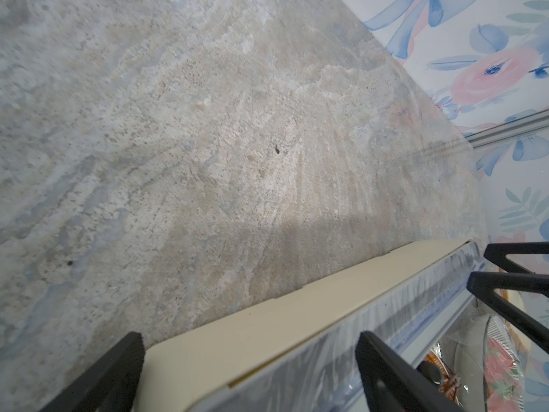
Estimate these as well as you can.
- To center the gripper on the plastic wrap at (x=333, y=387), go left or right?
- right
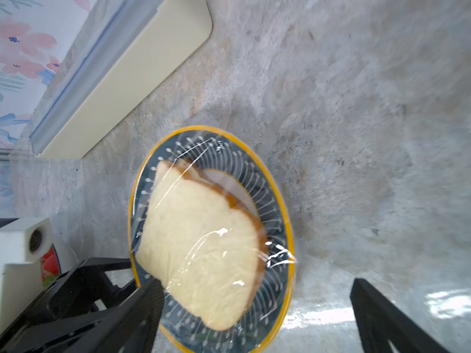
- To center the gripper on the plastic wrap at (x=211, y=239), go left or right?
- left
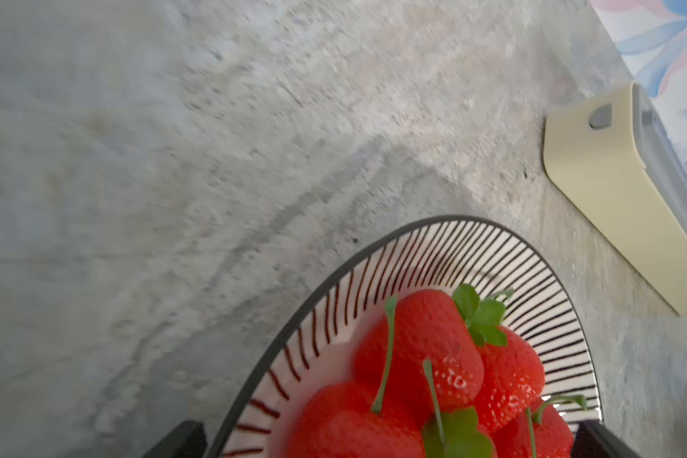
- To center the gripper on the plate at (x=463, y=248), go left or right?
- right
